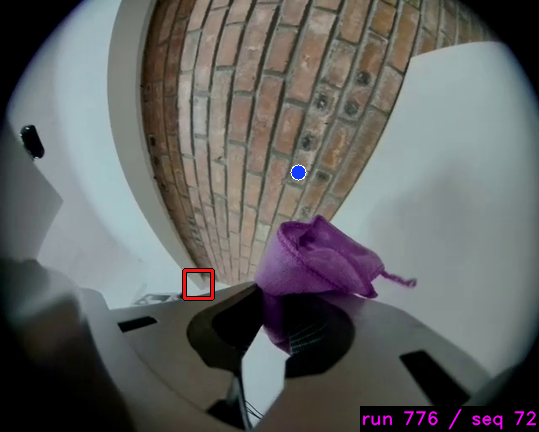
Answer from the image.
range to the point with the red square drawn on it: 99.5 centimeters.
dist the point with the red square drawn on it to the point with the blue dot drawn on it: 124.6 centimeters.
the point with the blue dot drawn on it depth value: 31.9 centimeters.
